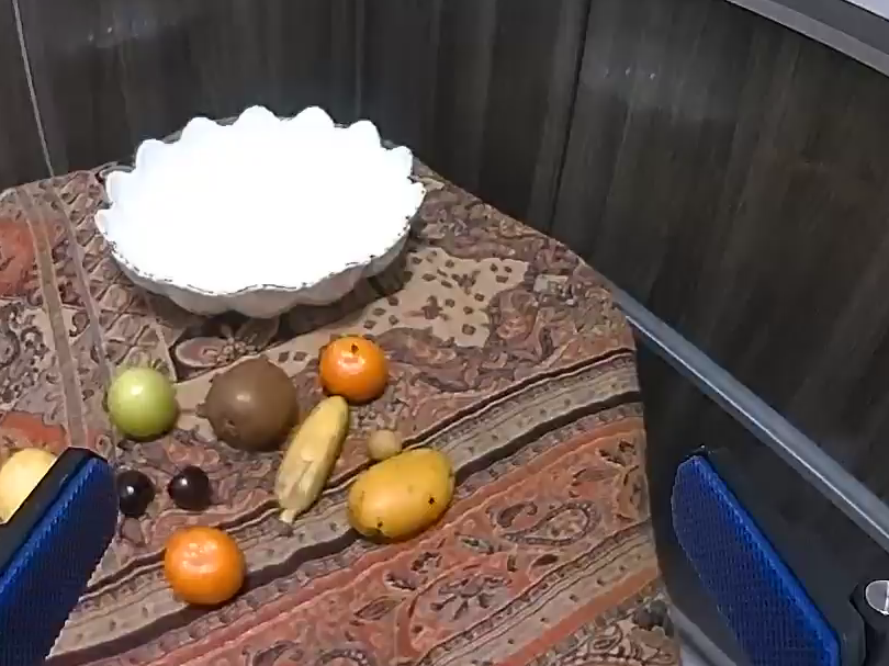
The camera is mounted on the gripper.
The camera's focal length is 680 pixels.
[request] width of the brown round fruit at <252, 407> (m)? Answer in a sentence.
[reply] To grasp the brown round fruit at <252, 407>, the gripper must open about 0.060 meters.
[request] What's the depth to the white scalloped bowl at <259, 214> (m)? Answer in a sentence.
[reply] The camera sees the white scalloped bowl at <259, 214> at a depth of 0.647 meters.
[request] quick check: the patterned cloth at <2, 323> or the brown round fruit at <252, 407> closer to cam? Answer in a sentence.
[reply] Between the patterned cloth at <2, 323> and the brown round fruit at <252, 407>, the one more in the foreground is the brown round fruit.
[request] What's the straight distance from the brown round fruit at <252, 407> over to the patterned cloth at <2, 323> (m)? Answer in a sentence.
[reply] The distance from the brown round fruit at <252, 407> to the patterned cloth at <2, 323> is 0.268 meters.
